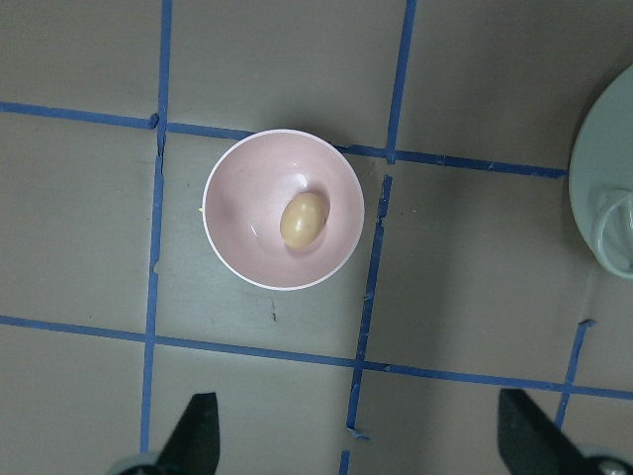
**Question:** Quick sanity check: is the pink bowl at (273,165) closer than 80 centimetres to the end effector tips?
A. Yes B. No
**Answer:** A

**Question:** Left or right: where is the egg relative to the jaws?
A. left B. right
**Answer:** A

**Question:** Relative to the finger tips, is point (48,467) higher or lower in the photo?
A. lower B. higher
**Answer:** A

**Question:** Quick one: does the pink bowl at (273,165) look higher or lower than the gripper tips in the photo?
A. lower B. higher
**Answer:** B

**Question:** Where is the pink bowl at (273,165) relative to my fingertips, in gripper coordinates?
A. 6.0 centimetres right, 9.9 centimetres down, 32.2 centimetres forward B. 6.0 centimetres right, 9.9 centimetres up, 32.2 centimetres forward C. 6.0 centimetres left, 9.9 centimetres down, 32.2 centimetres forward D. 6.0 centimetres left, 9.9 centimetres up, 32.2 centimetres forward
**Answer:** D

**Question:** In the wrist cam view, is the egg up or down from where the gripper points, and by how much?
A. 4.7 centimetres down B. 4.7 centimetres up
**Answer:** B

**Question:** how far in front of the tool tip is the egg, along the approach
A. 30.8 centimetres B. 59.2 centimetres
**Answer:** A

